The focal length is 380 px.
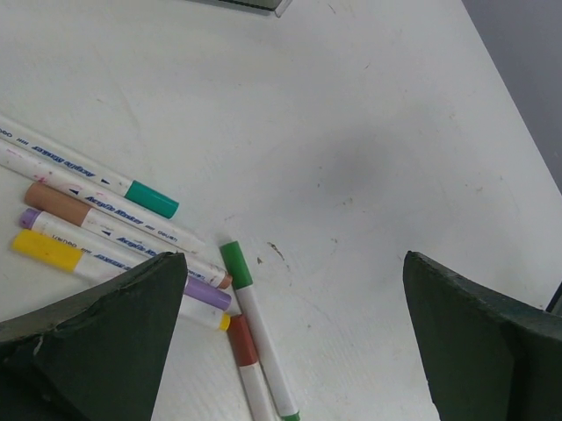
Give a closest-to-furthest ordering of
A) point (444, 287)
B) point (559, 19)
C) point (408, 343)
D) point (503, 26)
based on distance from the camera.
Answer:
1. point (444, 287)
2. point (408, 343)
3. point (559, 19)
4. point (503, 26)

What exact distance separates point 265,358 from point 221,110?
0.583 feet

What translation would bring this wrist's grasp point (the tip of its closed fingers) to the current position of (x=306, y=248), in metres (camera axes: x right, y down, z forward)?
(0.015, 0.009, 0.142)

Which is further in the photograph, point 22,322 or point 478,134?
point 478,134

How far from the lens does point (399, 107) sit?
40.1 cm

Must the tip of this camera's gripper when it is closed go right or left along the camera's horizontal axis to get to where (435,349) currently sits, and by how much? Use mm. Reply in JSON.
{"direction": "right", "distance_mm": 42}

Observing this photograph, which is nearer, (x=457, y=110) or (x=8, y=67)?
(x=8, y=67)

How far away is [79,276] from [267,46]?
0.770ft

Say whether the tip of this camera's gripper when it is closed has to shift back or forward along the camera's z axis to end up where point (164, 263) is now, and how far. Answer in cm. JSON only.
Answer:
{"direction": "back", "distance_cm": 1.9}

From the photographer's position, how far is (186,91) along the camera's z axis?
27.6 cm

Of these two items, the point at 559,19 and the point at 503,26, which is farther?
the point at 503,26

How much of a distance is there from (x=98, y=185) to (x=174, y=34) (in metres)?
0.134

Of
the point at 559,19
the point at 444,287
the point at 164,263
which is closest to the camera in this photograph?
the point at 444,287

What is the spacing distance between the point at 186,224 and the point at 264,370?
0.350 feet

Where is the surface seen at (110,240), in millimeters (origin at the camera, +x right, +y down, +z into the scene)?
(-96, 17, 218)

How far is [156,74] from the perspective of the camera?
0.268m

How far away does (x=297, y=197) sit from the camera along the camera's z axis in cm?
30.0

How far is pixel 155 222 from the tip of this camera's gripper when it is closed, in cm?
11.3

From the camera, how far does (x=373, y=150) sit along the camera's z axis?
0.362m

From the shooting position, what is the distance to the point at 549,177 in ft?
1.793

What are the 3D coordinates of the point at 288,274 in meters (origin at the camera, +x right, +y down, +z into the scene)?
(0.006, 0.047, 0.278)

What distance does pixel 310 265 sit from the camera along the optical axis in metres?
0.290

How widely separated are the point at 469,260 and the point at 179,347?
0.310m

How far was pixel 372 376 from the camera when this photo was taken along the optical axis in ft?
0.956

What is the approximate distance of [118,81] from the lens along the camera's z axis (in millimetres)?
252

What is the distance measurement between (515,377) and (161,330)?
10.1cm

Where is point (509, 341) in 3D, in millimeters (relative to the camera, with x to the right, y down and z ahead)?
(45, 26, 73)
